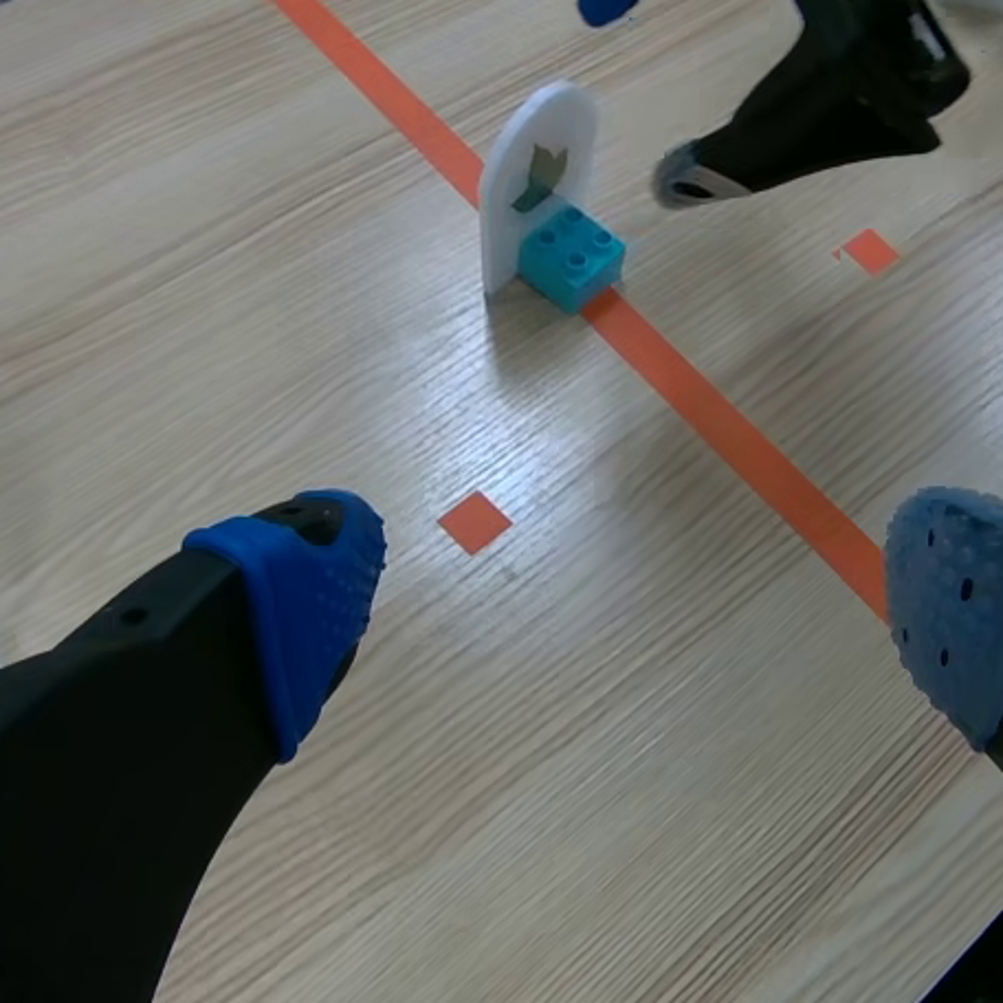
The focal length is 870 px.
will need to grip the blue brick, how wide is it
36 millimeters

